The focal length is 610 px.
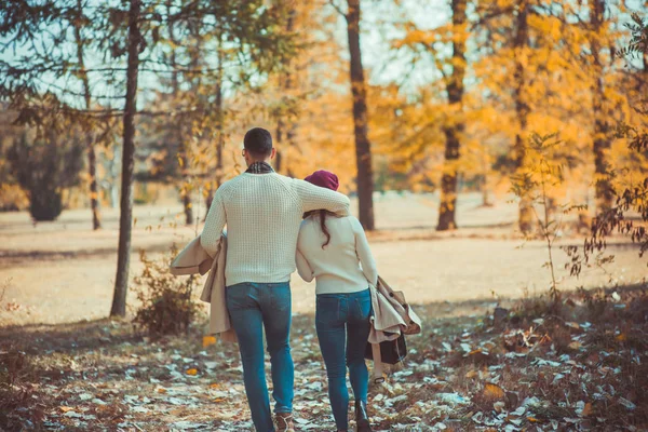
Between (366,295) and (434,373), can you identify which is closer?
(366,295)

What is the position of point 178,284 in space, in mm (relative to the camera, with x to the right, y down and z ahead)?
(-1844, 871, 7754)

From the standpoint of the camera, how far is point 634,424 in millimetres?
3979

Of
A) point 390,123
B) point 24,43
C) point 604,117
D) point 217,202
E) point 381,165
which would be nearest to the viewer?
point 217,202

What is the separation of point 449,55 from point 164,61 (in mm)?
12668

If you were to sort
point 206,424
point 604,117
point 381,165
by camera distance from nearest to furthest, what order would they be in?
point 206,424, point 604,117, point 381,165

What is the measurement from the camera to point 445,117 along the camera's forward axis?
19141 millimetres

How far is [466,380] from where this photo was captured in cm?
537

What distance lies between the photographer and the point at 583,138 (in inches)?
694

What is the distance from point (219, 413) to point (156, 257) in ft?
40.7

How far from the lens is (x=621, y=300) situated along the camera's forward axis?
7.23m

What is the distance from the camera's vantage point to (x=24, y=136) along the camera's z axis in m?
26.8

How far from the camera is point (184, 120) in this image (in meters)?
9.00

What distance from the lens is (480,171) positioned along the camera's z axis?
2034 centimetres

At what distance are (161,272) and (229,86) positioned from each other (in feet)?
10.4

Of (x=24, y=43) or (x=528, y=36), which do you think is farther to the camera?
(x=528, y=36)

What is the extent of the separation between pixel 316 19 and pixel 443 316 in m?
17.6

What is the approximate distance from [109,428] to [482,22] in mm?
18029

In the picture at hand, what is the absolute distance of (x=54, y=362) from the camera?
6.17 metres

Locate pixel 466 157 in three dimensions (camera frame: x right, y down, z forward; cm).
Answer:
(475, -197, 2042)

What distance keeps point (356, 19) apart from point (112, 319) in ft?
49.4

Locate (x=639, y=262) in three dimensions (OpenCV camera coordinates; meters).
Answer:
(6.05, 0.90, 11.70)
